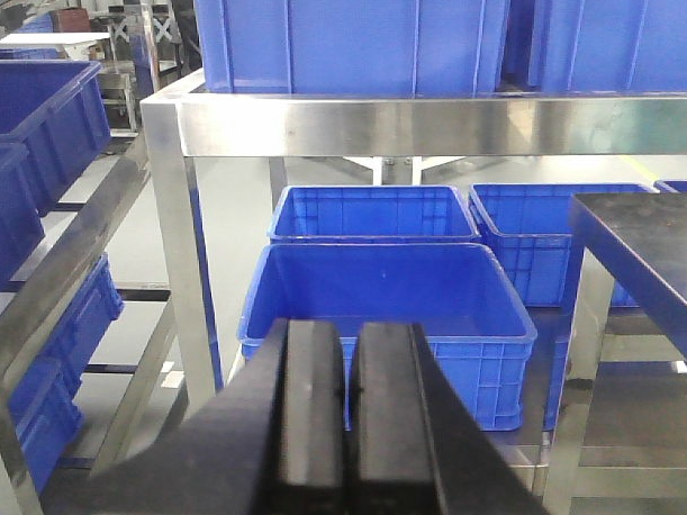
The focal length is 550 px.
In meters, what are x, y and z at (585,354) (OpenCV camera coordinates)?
(0.281, 0.113, 0.665)

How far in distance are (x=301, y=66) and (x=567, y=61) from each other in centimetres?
28.1

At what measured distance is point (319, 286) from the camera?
1.033 metres

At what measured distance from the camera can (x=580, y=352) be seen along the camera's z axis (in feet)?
2.183

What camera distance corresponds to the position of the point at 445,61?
0.583m

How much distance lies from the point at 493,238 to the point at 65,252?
28.44 inches

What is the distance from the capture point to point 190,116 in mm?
568

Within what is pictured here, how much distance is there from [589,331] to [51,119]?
82.6 centimetres

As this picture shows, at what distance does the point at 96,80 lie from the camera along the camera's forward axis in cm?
100.5

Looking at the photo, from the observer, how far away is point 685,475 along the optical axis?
0.845 m

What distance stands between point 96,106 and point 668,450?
1.106 m

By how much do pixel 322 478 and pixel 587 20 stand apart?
0.628m

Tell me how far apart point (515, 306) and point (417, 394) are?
2.595 feet

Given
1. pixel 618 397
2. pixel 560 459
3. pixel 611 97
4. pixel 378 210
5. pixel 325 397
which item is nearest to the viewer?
pixel 325 397

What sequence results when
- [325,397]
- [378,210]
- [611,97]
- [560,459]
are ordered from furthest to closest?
[378,210]
[560,459]
[611,97]
[325,397]

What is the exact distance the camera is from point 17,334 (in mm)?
721

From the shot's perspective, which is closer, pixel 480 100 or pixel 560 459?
pixel 480 100

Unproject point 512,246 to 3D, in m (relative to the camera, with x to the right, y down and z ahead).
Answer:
(0.307, -0.020, 1.030)

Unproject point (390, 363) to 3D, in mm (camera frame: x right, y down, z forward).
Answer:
(8, 18, 98)

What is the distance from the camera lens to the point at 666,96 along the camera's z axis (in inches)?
22.49

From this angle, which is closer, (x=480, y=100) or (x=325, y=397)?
(x=325, y=397)

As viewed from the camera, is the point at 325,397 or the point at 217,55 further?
the point at 217,55

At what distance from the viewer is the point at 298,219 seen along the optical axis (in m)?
1.235
